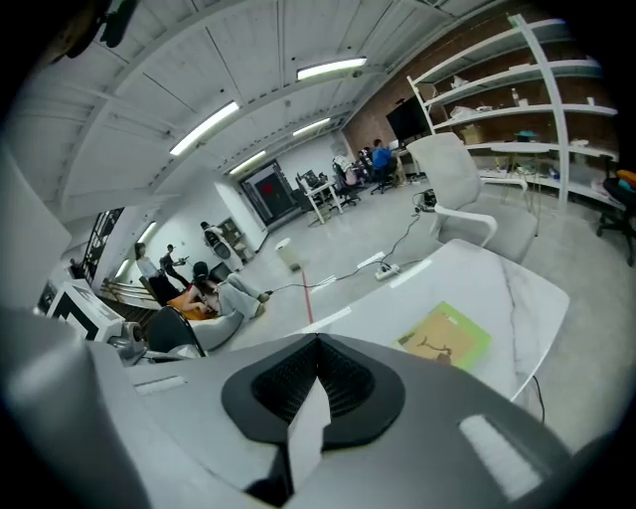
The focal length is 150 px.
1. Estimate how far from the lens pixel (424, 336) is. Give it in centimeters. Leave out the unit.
28.7
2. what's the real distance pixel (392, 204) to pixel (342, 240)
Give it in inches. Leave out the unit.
46.4
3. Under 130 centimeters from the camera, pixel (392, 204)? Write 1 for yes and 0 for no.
0
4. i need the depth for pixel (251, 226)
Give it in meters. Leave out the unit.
4.626
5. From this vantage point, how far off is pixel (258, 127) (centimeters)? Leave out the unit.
293.6
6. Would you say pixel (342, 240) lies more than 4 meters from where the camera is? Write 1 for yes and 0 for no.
0
